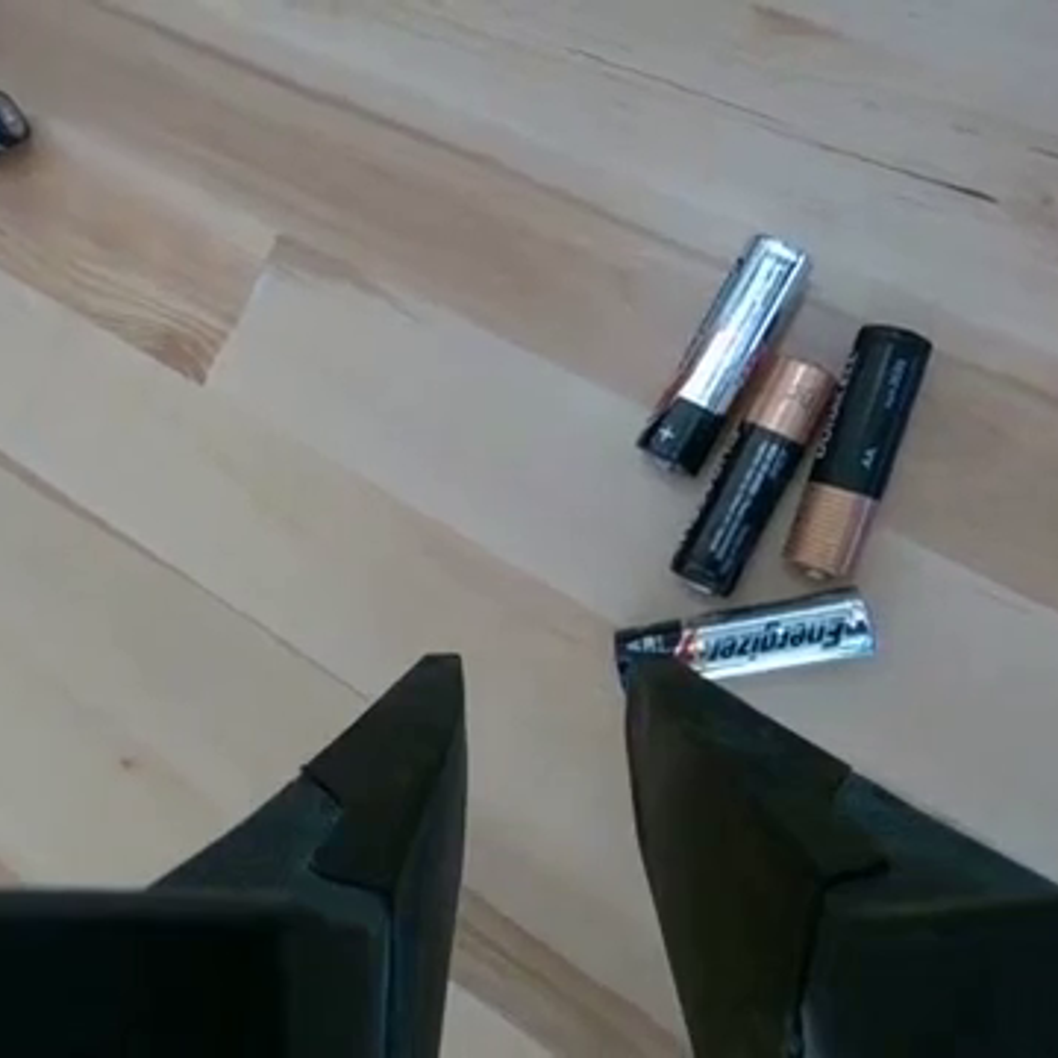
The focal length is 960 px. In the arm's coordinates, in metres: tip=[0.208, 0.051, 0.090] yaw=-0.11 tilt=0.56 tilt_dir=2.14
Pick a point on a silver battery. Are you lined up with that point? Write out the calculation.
Silver battery: pixel (747, 639)
Where the gripper would land: (675, 658)
Gap right in the picture ≈ 0.015 m
Gap up in the picture ≈ 0.004 m
Picture right, in the arm's axes = (cos(yaw), sin(yaw)) = (cos(-0.11), sin(-0.11)) = (0.994, -0.110)
Picture up, in the arm's axes = (-sin(yaw), cos(yaw)) = (0.110, 0.994)
Move = gap right × picture right + gap up × picture up = 0.015 × (0.994, -0.110) + 0.004 × (0.110, 0.994) = (0.015, 0.002) m
Target = tip + move = (0.208, 0.051) + (0.015, 0.002) = (0.223, 0.053) m
Distance to move = √(0.015² + 0.002²) = 0.015 m
Lined up (within 0.02 m)? 0.015 < 0.02, so yes
